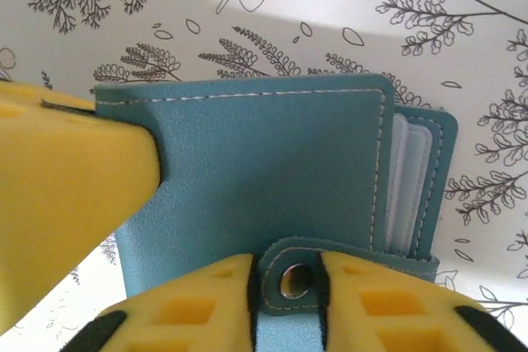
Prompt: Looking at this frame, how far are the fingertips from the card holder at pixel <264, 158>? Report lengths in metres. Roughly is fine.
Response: 0.03 m

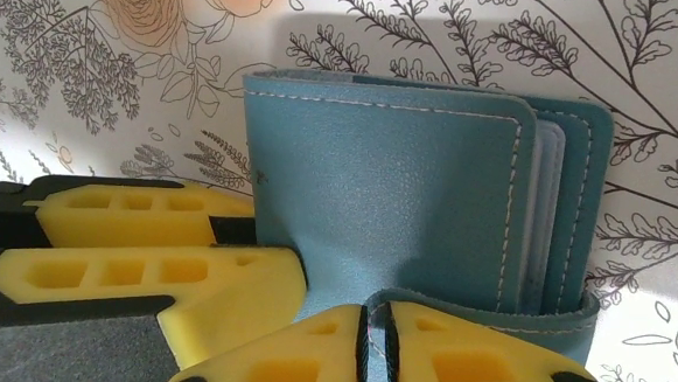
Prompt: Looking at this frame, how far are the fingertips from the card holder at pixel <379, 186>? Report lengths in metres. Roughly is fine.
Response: 0.03 m

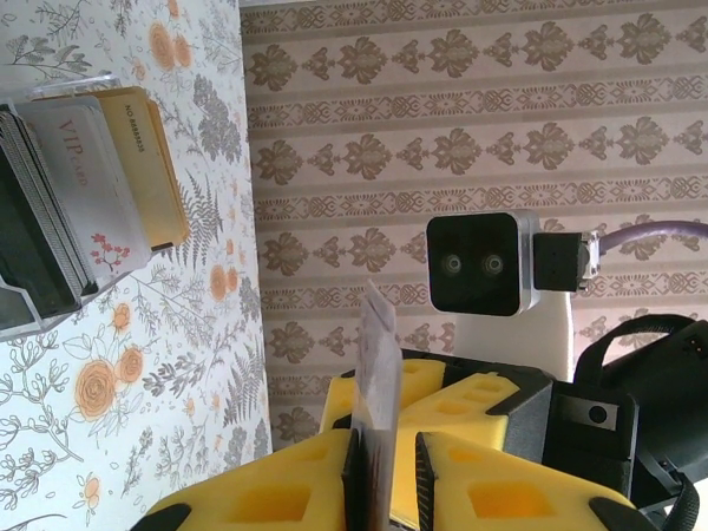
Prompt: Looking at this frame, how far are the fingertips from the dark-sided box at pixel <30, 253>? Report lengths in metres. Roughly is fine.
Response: 0.20 m

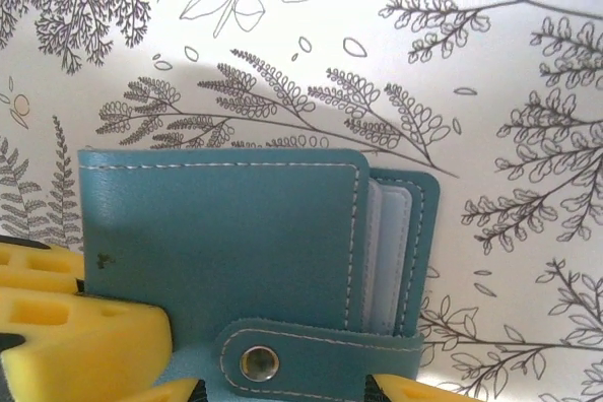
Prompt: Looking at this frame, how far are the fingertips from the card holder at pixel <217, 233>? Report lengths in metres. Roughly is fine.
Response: 0.04 m

